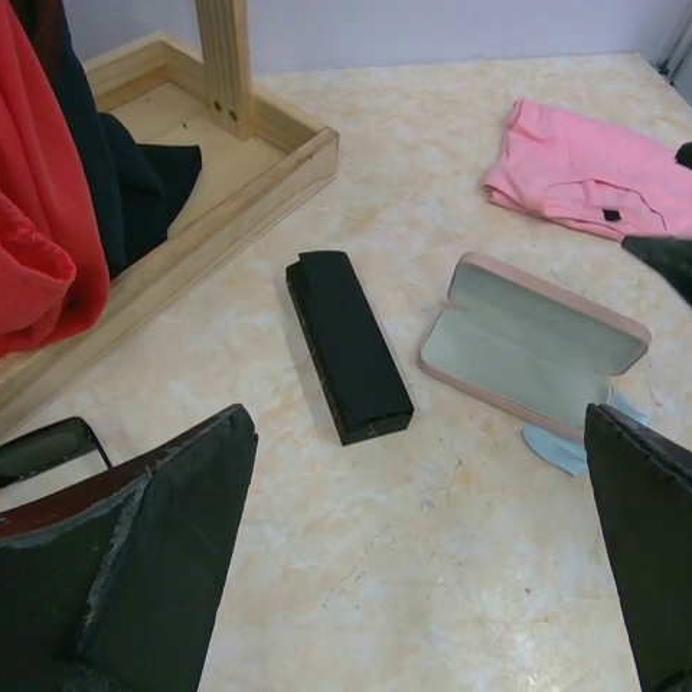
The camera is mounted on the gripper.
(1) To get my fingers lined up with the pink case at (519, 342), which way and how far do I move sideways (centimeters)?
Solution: Close to 8.8 cm to the right.
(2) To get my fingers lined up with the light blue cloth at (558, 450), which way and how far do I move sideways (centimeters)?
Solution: Close to 11.1 cm to the right.
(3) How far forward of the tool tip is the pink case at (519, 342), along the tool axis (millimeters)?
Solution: About 246 mm.
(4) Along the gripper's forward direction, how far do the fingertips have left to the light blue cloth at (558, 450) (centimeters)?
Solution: Roughly 14.7 cm.
